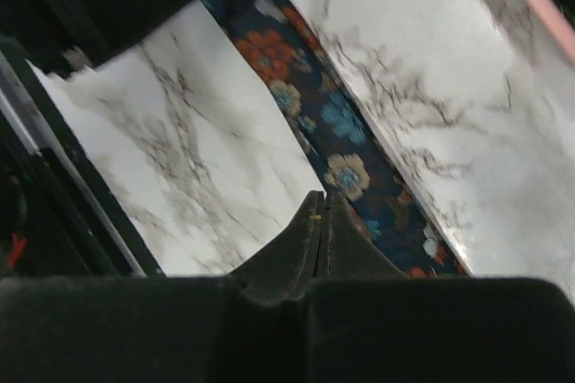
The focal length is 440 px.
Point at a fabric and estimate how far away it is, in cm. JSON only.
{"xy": [263, 22], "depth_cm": 24.7}
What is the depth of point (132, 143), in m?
0.297
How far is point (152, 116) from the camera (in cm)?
28.8
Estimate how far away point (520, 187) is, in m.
0.221
